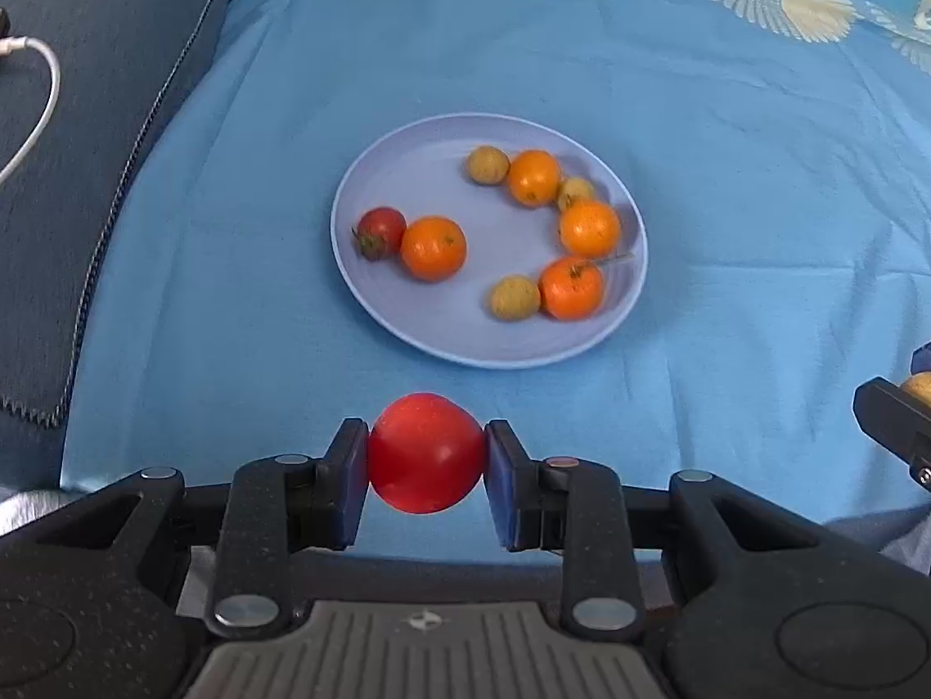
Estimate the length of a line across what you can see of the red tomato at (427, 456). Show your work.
True size: about 2.9 cm
Edges: (427, 393), (427, 514)
Size in pixels = 514 - 393 = 121 px
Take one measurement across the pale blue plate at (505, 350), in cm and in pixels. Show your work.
True size: about 19.6 cm
Edges: (335, 191), (642, 289)
Size in pixels = sqrt((642 - 335)^2 + (289 - 191)^2) = 322 px
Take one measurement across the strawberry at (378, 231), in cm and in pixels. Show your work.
True size: about 3.3 cm
Edges: (369, 260), (387, 207)
Size in pixels = sqrt((387 - 369)^2 + (260 - 207)^2) = 56 px
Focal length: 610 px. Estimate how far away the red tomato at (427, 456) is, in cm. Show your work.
Distance from the camera = focal length * true size / size in pixels = 610 * 2.9 / 121 = 14.6 cm
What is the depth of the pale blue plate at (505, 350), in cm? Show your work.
Distance from the camera = focal length * true size / size in pixels = 610 * 19.6 / 322 = 37.1 cm
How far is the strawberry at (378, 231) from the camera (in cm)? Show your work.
Distance from the camera = focal length * true size / size in pixels = 610 * 3.3 / 56 = 35.9 cm
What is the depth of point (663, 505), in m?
0.093
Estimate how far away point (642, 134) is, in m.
0.454
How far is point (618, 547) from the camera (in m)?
0.075
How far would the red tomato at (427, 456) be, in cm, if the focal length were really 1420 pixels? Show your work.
Distance from the camera = focal length * true size / size in pixels = 1420 * 2.9 / 121 = 34.0 cm
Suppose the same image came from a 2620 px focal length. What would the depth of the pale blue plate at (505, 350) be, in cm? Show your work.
Distance from the camera = focal length * true size / size in pixels = 2620 * 19.6 / 322 = 159.5 cm
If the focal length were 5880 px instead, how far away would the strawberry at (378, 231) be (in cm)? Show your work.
Distance from the camera = focal length * true size / size in pixels = 5880 * 3.3 / 56 = 346.5 cm
